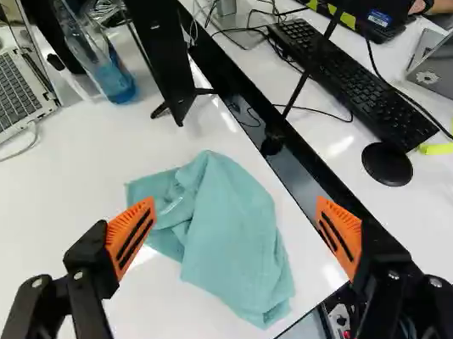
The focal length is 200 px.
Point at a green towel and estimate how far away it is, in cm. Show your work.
Location: (214, 226)
Endpoints: (162, 173), (287, 298)
Size in the image = √((287 - 162)² + (298 - 173)²) = 177 px
Actual size ≈ 28.1 cm
Depth = focal length · actual size / size in the image = 200 · 28.1 / 177 = 31.8 cm
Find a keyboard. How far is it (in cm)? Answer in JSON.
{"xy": [397, 123], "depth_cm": 38.8}
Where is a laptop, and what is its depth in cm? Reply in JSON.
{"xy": [2, 92], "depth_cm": 45.2}
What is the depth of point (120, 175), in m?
0.376
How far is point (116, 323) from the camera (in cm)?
27.5
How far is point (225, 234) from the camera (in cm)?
30.8
